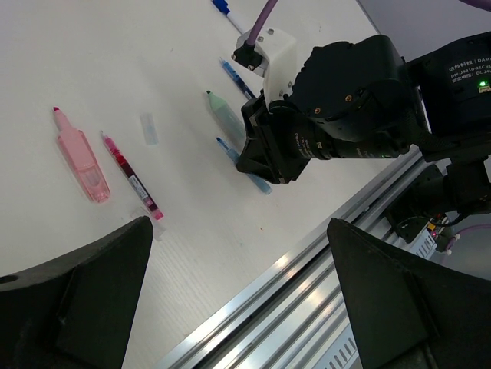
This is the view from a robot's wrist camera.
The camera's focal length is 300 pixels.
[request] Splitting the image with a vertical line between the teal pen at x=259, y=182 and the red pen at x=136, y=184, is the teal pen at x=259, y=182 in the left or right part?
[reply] right
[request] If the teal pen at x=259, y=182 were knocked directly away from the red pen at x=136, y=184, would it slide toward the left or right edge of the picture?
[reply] right
